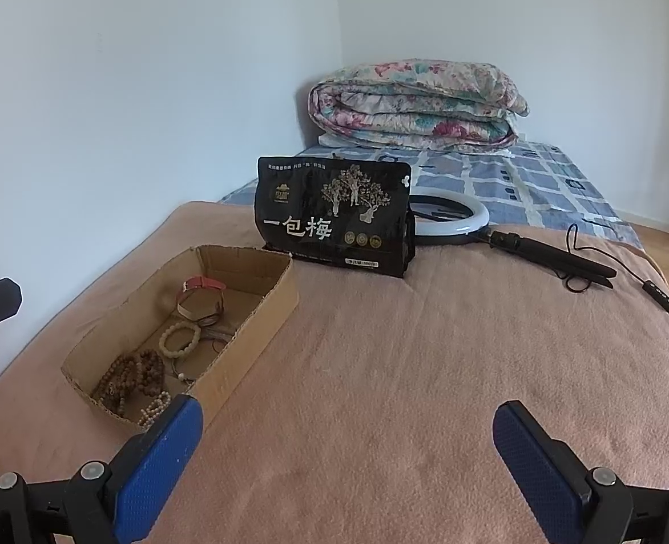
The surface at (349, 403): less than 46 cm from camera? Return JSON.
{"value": true}
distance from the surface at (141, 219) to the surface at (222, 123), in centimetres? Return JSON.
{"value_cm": 34.9}
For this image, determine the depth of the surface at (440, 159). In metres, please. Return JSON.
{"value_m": 1.025}
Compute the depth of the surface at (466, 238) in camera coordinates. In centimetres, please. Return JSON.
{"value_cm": 53.2}
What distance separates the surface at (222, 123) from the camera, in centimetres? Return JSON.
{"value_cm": 82.9}
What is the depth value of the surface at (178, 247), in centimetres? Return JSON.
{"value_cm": 60.7}
